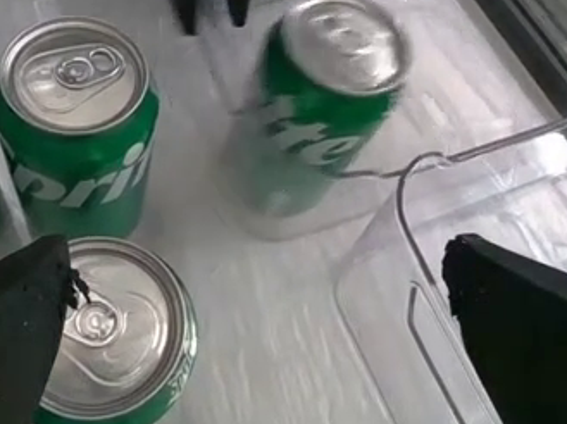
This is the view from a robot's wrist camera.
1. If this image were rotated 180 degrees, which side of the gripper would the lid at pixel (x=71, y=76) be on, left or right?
right
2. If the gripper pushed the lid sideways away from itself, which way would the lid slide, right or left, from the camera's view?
left
